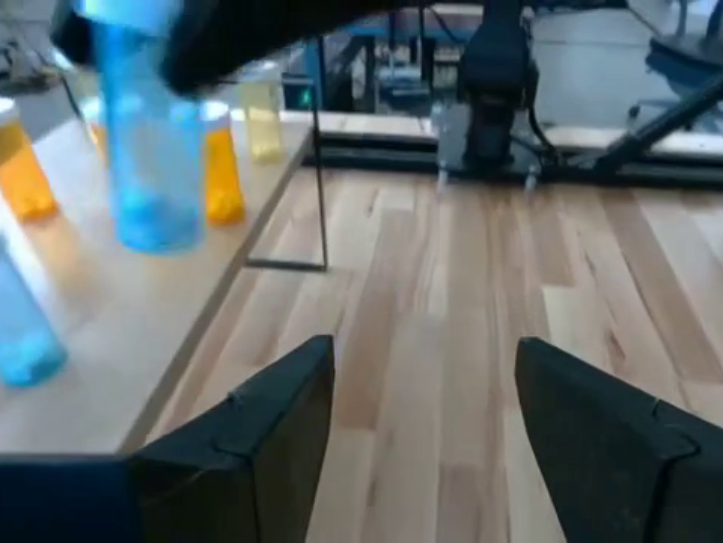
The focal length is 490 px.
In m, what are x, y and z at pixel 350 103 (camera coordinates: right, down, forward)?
(-0.049, -0.785, 2.292)

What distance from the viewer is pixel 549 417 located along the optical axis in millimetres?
88

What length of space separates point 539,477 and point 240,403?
28.9cm

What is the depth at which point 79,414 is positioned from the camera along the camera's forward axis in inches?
7.19

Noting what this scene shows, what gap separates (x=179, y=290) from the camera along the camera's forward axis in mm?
235

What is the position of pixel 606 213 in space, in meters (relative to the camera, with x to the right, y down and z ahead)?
(0.280, -0.067, 0.541)

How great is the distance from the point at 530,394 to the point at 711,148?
28.94 inches

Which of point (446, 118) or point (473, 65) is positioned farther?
point (446, 118)

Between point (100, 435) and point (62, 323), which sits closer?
point (100, 435)

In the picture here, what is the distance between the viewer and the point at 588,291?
0.439 m

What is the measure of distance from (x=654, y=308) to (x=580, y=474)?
41.1 centimetres

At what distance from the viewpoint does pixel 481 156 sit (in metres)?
0.597

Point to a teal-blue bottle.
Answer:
(152, 151)

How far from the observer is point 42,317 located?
0.193 meters

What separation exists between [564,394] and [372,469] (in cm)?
25.8

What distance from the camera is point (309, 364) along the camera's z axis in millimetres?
88

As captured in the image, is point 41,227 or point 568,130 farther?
point 568,130

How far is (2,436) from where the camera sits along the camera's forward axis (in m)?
0.176
